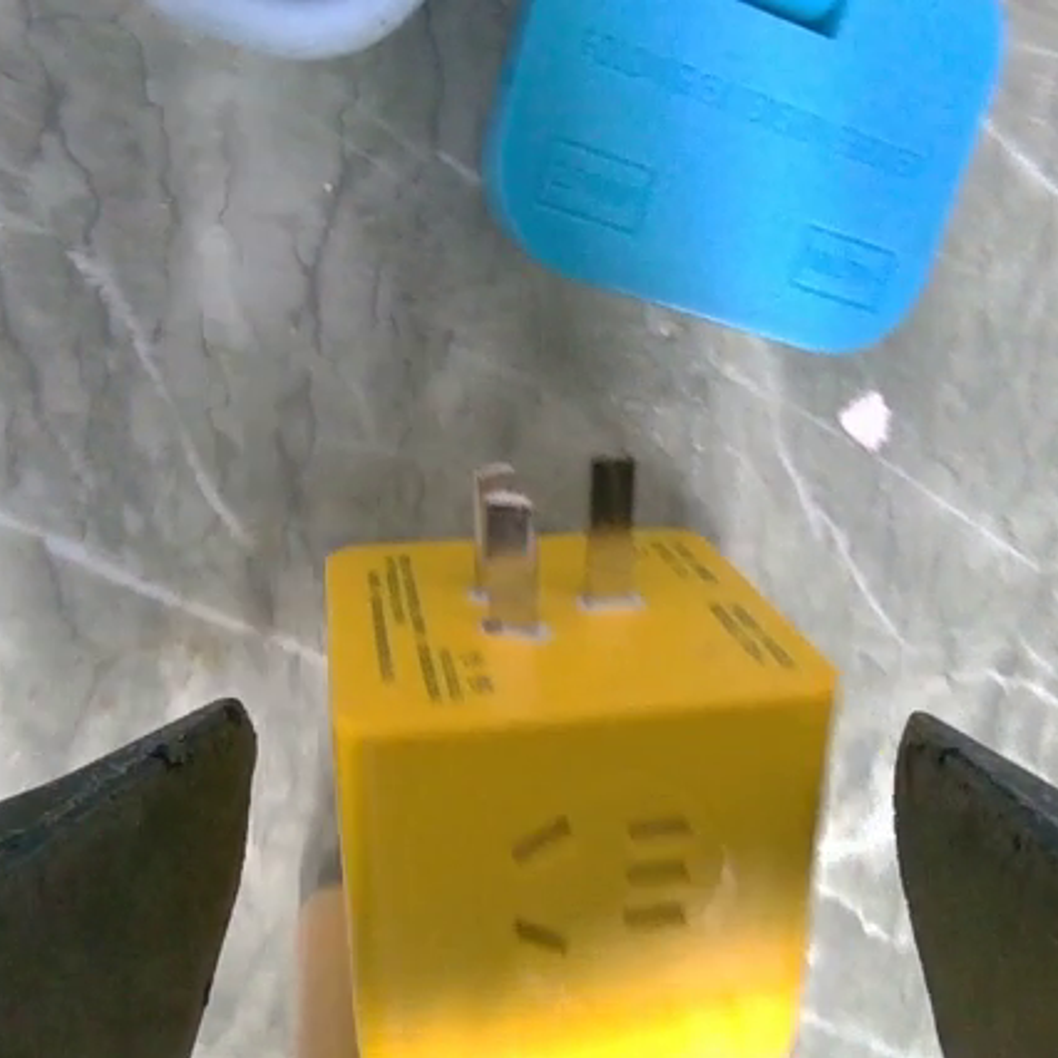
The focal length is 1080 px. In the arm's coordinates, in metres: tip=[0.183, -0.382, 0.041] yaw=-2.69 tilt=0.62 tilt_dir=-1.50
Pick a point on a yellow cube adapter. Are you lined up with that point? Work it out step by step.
Yellow cube adapter: pixel (579, 696)
Spot straight below the gripper: (574, 728)
Gap right in the image ≈ -0.005 m
Gap up in the image ≈ 0.015 m
Image right, in the arm's axes = (cos(yaw), sin(yaw)) = (cos(-2.69), sin(-2.69)) = (-0.900, -0.436)
Image up, in the arm's axes = (-sin(yaw), cos(yaw)) = (0.436, -0.900)
Move = gap right × image right + gap up × image up = -0.005 × (-0.900, -0.436) + 0.015 × (0.436, -0.900) = (0.011, -0.011) m
Goal = tip + move = (0.183, -0.382) + (0.011, -0.011) = (0.194, -0.393) m
Length of the move = √(0.011² + (-0.011)²) = 0.016 m
Lined up (within 0.02 m)? 0.016 < 0.02, so yes
